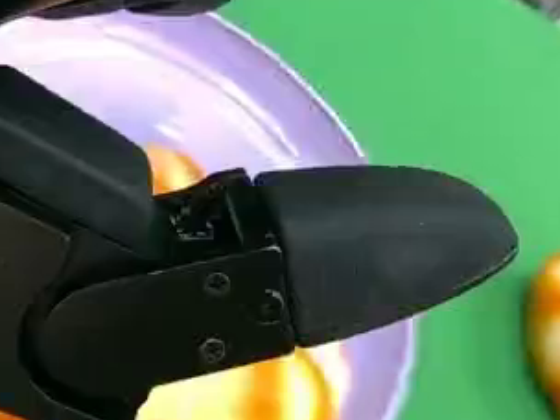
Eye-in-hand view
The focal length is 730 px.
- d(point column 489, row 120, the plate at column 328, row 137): 170 mm
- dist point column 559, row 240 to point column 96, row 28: 254 mm
